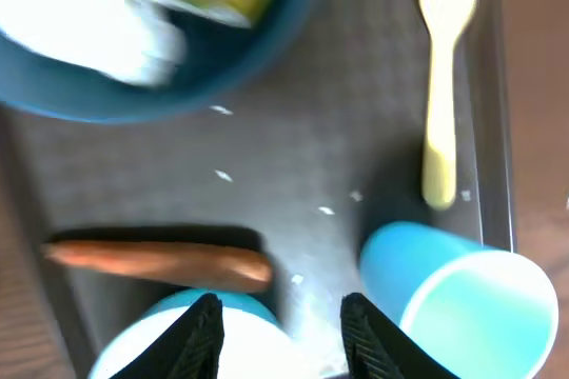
The brownish carrot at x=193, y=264 vs. the yellow spoon — which is nearer the gripper?
Options: the brownish carrot | the yellow spoon
the brownish carrot
